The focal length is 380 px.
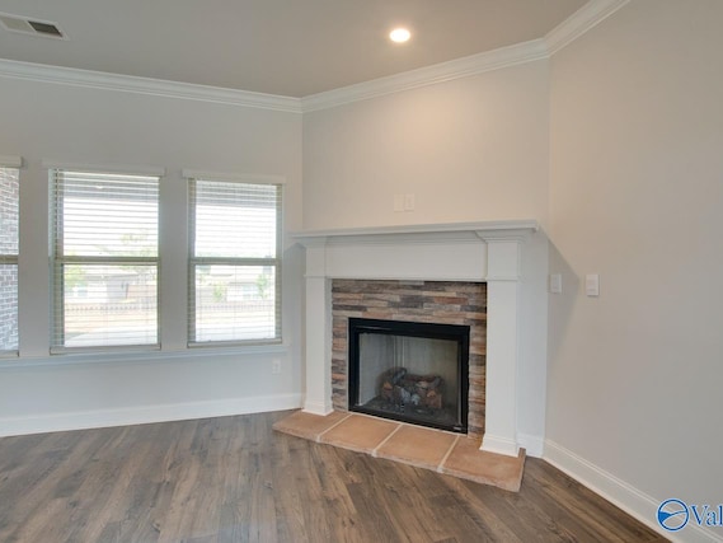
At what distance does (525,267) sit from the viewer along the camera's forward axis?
2.46 m

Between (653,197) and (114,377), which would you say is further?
(114,377)

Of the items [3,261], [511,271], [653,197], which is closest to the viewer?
[653,197]

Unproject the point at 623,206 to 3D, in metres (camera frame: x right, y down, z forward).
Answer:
(1.37, -0.34, 1.92)

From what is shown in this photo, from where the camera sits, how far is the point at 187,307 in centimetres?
310

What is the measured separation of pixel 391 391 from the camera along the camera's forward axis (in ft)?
10.3

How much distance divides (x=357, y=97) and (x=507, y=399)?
2510 mm

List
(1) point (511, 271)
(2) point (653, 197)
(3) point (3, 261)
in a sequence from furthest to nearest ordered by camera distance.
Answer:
(3) point (3, 261), (1) point (511, 271), (2) point (653, 197)

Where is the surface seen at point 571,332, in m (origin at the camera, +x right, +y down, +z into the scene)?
(1.27, 0.37, 2.23)

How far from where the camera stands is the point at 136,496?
2.07 m

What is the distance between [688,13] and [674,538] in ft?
7.64

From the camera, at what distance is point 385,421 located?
2921 millimetres

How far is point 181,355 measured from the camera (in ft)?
10.1

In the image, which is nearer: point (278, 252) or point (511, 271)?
point (511, 271)

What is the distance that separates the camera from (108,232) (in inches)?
117

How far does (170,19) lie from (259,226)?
1501 mm

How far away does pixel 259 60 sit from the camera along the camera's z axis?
2650 millimetres

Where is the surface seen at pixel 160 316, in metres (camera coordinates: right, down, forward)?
(-1.59, 0.35, 3.05)

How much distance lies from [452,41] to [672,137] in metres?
1.39

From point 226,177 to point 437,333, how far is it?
82.6 inches

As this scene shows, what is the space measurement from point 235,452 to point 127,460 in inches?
25.6

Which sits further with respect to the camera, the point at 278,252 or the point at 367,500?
the point at 278,252

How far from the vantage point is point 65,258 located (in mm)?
2908
